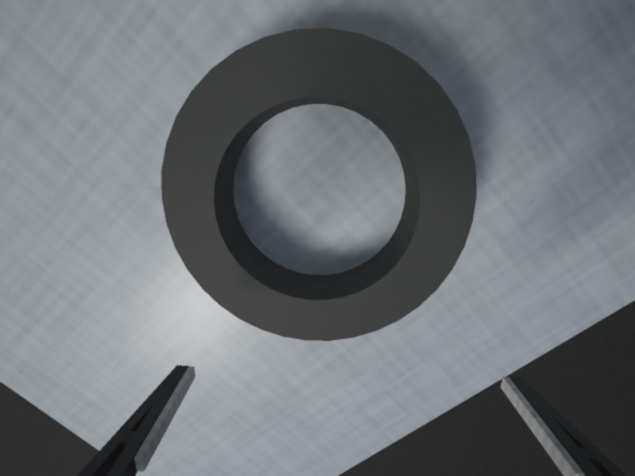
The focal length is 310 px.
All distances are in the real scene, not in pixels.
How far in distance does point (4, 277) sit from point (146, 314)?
0.073 metres

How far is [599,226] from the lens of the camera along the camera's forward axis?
13.6 cm

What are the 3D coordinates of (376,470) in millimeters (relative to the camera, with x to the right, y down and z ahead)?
(36, 141, 189)

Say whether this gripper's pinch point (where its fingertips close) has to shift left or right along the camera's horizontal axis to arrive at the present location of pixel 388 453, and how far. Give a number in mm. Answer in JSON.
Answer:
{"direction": "right", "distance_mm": 32}

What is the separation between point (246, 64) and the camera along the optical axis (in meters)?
0.101

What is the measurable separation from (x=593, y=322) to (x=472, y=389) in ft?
0.218

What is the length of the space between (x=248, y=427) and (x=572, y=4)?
0.808 ft

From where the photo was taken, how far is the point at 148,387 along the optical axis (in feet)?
0.579

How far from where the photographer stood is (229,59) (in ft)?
0.331

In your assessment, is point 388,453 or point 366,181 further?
point 388,453

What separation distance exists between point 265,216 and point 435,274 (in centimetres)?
7.6

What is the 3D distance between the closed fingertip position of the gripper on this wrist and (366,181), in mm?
78

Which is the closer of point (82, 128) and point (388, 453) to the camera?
point (82, 128)

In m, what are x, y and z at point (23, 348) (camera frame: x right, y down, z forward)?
(-0.163, 0.061, 0.172)

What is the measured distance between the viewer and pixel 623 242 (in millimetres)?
138

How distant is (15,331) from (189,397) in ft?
0.326

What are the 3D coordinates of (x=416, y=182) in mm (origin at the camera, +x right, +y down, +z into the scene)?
(36, -20, 114)

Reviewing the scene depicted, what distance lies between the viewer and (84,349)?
0.558ft

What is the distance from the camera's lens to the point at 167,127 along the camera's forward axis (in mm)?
131

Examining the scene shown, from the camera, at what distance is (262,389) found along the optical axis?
173 mm

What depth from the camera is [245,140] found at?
0.126 metres

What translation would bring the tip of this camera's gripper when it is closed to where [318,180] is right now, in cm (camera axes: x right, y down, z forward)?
(-0.9, -7.0, 3.5)

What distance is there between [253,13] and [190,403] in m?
0.196

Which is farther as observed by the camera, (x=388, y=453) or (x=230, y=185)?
(x=388, y=453)
